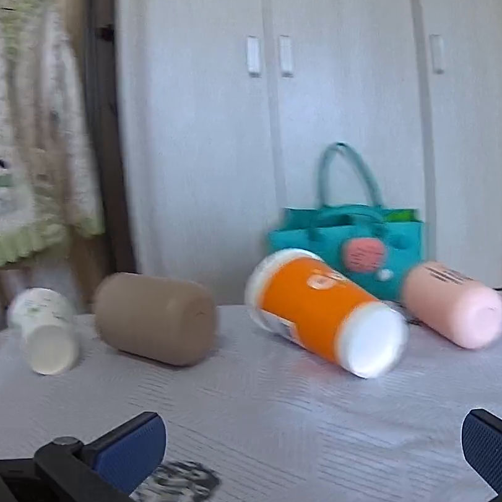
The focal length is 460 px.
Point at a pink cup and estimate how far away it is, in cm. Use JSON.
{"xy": [455, 310], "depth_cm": 38.3}
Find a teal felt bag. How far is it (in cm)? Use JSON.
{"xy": [350, 239], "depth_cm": 85.1}
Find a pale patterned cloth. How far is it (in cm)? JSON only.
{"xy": [307, 412], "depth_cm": 31.6}
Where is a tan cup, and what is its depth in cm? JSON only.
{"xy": [156, 319], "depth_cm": 37.5}
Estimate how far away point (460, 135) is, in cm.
100.9
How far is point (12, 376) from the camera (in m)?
0.38
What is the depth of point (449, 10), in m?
0.91
